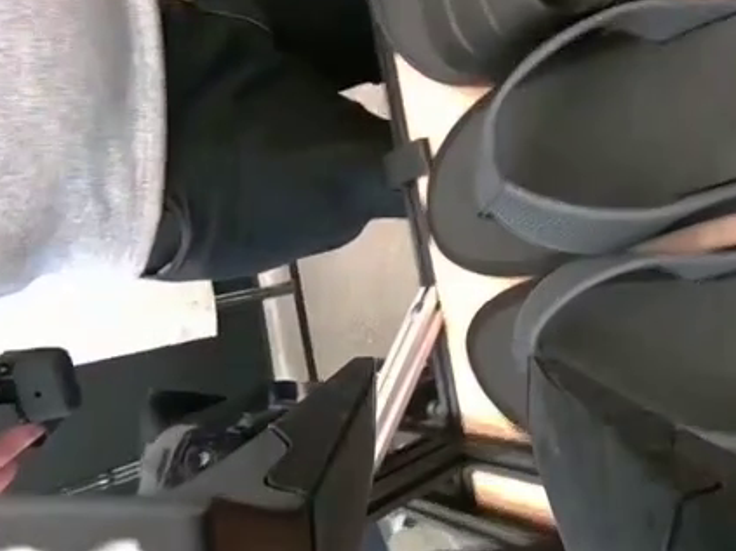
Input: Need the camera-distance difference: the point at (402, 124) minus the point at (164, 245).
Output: -183 millimeters
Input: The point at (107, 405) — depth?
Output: 1647 millimeters
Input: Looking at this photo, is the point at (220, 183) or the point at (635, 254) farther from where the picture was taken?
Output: the point at (220, 183)
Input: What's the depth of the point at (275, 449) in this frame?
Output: 68 millimeters
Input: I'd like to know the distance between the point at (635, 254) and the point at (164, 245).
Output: 467 millimeters
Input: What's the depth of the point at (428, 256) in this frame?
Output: 407 millimeters
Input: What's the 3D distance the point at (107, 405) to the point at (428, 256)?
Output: 1523 millimeters
